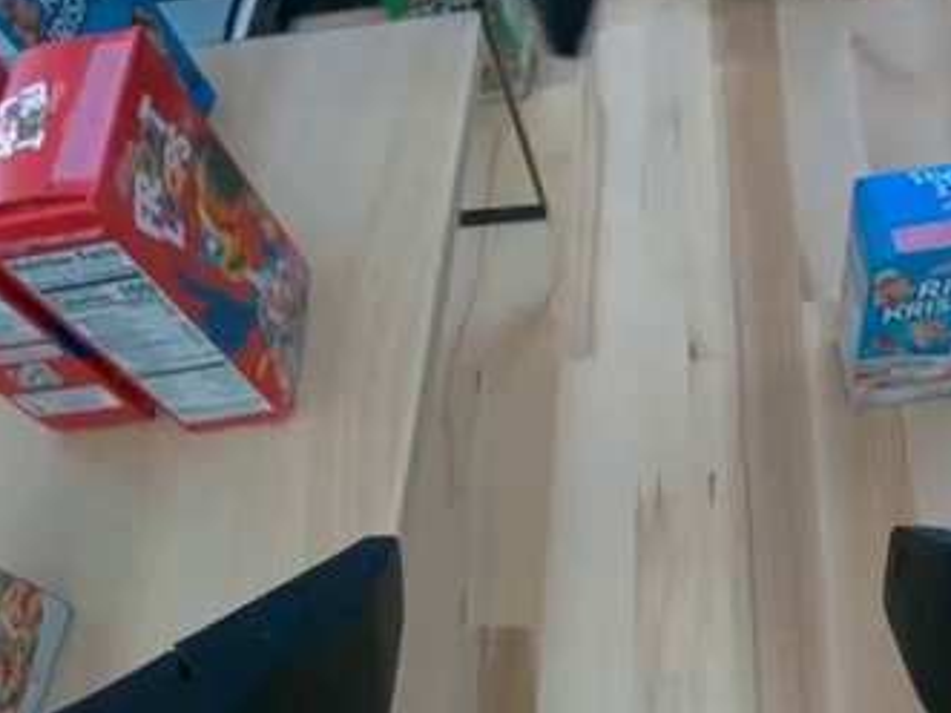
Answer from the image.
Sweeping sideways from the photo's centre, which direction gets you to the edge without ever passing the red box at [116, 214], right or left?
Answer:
Right.
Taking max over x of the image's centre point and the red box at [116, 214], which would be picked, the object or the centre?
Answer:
The centre.
